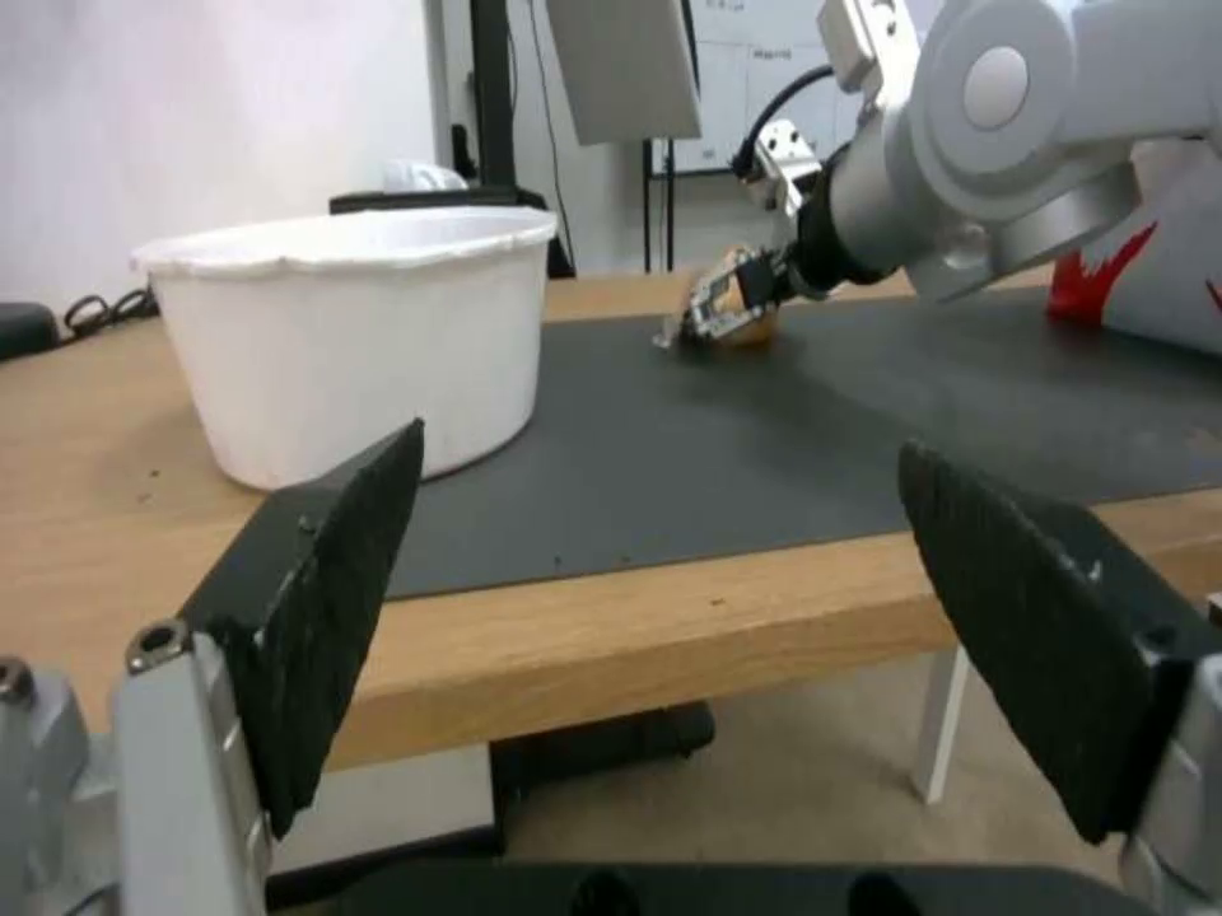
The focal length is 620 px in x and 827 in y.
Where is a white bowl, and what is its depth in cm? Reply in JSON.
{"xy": [325, 332], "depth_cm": 27.4}
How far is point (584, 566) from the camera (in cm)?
26.1
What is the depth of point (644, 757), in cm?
124.2
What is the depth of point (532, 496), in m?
0.31
